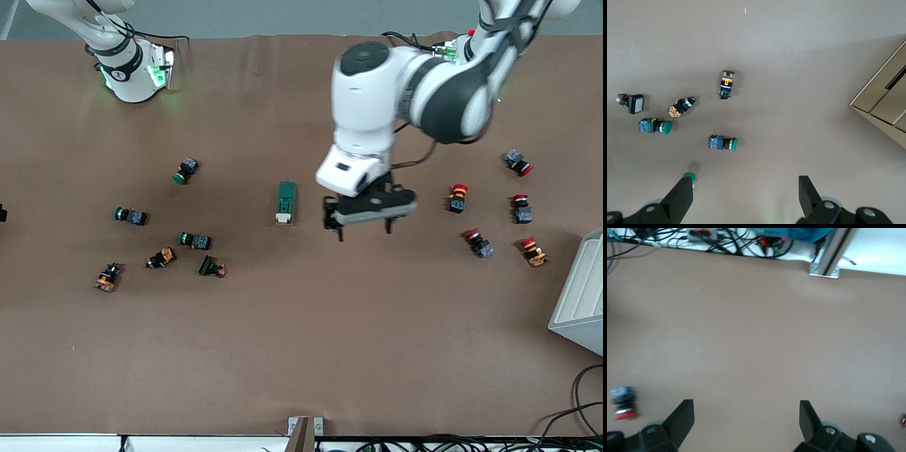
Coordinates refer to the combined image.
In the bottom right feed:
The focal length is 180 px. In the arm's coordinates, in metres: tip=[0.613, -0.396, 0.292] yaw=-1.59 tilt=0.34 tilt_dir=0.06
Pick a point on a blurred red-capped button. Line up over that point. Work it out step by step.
Blurred red-capped button: at (622, 401)
Where the gripper would land: (758, 397)
Offset right in the picture ≈ -0.334 m
Offset up in the picture ≈ -0.007 m
Picture right, in the arm's axes = (cos(yaw), sin(yaw)) = (cos(-1.59), sin(-1.59)) = (-0.019, -1.000)
Picture up, in the arm's axes = (-sin(yaw), cos(yaw)) = (1.000, -0.019)
Move = offset right × picture right + offset up × picture up = -0.334 × (-0.019, -1.000) + (-0.007) × (1.000, -0.019) = (-0.001, 0.334) m
Goal = tip + move = (0.613, -0.396) + (-0.001, 0.334) = (0.612, -0.062) m
Length of the move = √((-0.001)² + 0.334²) = 0.334 m
Already lined up (within 0.02 m)? 0.334 ≥ 0.02, so no
